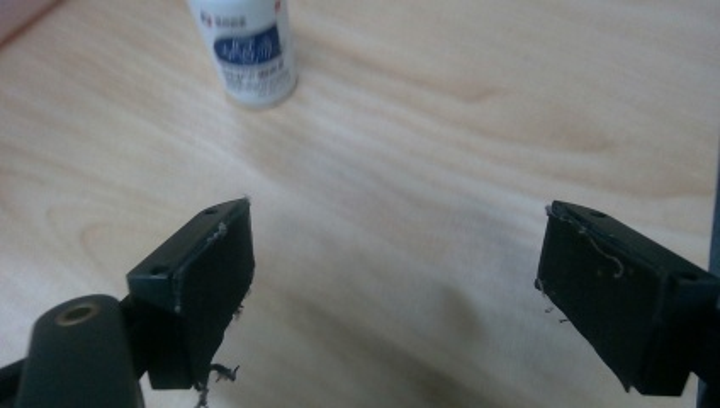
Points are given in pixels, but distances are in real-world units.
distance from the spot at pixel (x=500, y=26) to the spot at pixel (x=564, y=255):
13.6 cm
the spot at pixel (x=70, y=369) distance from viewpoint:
4.8 cm
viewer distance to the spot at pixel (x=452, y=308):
12.0 cm
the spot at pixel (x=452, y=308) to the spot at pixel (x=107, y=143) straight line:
13.8 cm
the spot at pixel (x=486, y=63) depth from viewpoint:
16.6 cm
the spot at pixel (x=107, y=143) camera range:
13.8 cm
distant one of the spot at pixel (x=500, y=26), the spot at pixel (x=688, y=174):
The spot at pixel (x=500, y=26)
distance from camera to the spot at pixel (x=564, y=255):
8.5 cm
